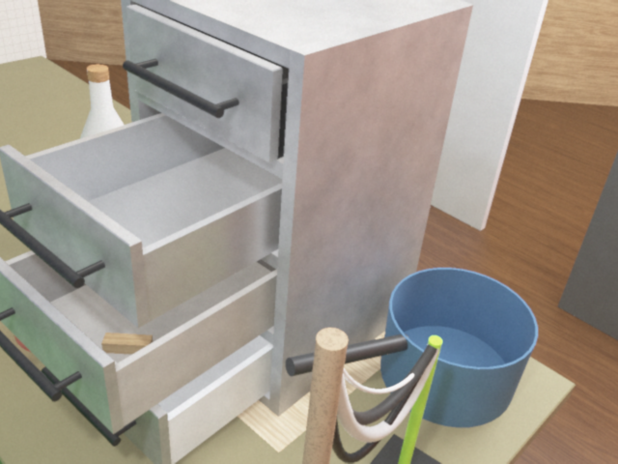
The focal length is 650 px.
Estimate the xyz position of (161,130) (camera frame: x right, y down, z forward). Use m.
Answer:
(-0.181, -0.124, 0.809)

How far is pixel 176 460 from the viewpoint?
0.764 m

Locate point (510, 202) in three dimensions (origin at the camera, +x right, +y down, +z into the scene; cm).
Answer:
(84.7, -12.4, 269.9)

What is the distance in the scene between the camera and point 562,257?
94.43 inches

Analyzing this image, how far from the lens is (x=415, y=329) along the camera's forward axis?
3.280ft

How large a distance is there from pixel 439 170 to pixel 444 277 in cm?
163.7

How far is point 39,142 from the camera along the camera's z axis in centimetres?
139.7

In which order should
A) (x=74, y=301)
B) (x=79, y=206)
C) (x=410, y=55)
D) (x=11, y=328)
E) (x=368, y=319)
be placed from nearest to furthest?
1. (x=79, y=206)
2. (x=410, y=55)
3. (x=11, y=328)
4. (x=74, y=301)
5. (x=368, y=319)

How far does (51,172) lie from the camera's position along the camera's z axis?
0.719 metres

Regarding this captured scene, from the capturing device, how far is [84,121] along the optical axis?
4.899ft

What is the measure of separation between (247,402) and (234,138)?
13.87 inches

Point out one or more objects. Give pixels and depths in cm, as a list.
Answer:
- block [125,342]: 73.0 cm
- pot [467,334]: 99.7 cm

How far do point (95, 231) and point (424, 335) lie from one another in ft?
1.855

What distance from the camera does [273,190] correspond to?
678 millimetres

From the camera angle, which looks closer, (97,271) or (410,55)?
(97,271)

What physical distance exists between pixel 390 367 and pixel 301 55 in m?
0.471

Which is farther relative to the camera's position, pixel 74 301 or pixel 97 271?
pixel 74 301

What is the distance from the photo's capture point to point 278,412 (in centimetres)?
84.6
